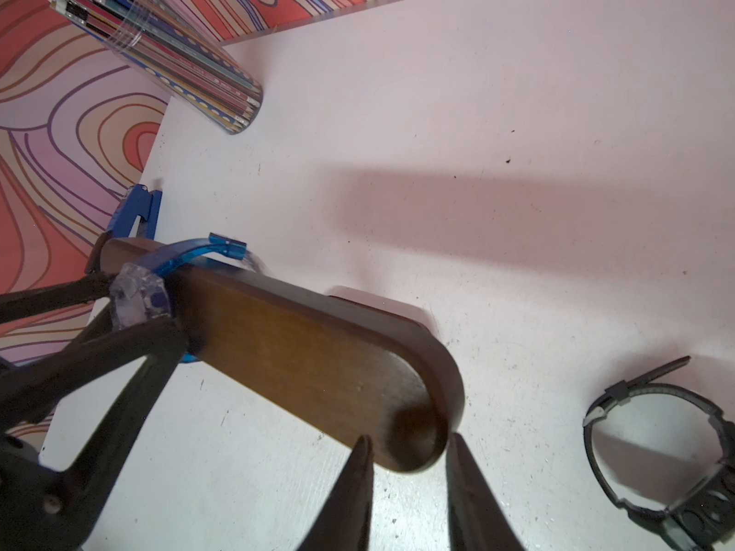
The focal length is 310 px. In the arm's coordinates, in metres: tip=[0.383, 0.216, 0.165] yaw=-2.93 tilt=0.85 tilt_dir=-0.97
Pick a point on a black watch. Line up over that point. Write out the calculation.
Black watch: pixel (700, 521)
Spot straight below the gripper: (417, 448)
Gap right in the image ≈ 0.098 m
Gap up in the image ≈ -0.036 m
Image right, in the arm's axes = (cos(yaw), sin(yaw)) = (cos(-2.93), sin(-2.93)) = (-0.978, -0.210)
Image up, in the arm's axes = (-sin(yaw), cos(yaw)) = (0.210, -0.978)
Move = gap right · image right + gap up · image up = 0.098 · (-0.978, -0.210) + (-0.036) · (0.210, -0.978) = (-0.103, 0.015) m
Goal = tip + move = (0.383, 0.216) + (-0.103, 0.015) = (0.280, 0.231) m
Length of the move = √((-0.103)² + 0.015²) = 0.104 m
Already lined up (within 0.02 m)? 0.104 ≥ 0.02, so no
